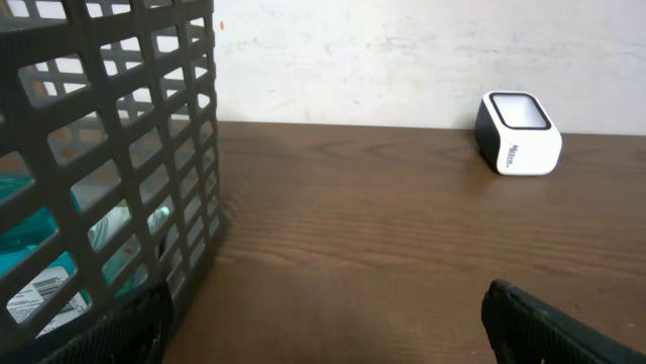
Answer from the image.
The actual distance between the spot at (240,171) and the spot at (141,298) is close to 386 mm.
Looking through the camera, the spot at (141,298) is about 86 mm away.
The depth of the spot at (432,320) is 273 mm.
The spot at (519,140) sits 432 mm from the camera.
